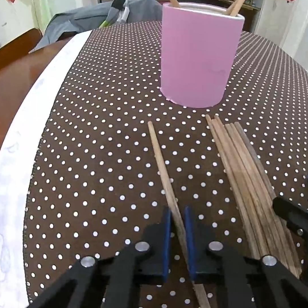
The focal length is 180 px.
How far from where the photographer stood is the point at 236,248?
0.102 metres

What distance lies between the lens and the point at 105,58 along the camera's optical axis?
0.882 ft

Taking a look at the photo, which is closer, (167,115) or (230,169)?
(230,169)

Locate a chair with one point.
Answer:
[9,55]

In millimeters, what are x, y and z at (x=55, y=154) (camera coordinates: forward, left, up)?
(155, 98, 2)

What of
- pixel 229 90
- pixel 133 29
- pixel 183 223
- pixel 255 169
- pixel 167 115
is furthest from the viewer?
pixel 133 29

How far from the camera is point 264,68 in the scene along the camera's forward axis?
0.852ft

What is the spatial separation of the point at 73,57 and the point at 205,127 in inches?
11.97

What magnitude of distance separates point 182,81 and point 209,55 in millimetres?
40

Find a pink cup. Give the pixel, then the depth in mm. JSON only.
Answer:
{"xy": [197, 60], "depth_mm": 144}

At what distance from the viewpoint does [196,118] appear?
175 millimetres

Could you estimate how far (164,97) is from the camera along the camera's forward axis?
19.5 centimetres

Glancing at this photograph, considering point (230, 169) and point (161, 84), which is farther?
point (161, 84)

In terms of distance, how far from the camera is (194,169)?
14.1 cm

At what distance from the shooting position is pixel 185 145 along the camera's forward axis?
0.507ft

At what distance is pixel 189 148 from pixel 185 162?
0.051ft

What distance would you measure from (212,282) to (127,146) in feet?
0.414

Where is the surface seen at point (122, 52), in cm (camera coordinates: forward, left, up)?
(28.0, 6.2, 18.6)

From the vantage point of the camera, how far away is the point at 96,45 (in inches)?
12.44
